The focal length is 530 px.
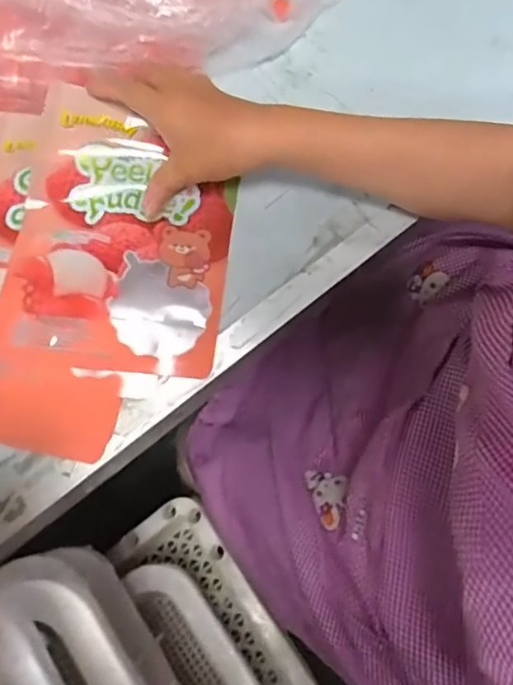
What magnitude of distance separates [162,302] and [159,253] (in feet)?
0.13

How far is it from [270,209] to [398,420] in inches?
7.70

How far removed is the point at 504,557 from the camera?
0.24 meters

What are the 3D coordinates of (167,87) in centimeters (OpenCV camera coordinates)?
(-6.6, -19.7, 38.7)

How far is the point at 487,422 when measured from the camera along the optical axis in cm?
27.2

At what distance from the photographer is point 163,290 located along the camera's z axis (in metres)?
0.42

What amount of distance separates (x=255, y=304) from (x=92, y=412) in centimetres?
13.8

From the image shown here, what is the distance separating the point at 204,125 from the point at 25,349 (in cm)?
20.1

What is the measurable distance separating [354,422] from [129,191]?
0.27 m

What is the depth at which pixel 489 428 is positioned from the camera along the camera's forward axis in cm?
26.9

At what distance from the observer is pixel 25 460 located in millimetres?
427

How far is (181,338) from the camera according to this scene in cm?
41.3

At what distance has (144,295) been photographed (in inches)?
16.39

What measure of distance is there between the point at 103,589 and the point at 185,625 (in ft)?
0.33

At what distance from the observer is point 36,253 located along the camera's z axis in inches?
16.46

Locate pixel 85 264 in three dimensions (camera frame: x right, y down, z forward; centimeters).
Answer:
(-12.3, -6.4, 41.4)

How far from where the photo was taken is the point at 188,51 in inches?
16.38

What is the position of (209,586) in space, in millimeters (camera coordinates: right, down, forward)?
(-40, 236, 619)
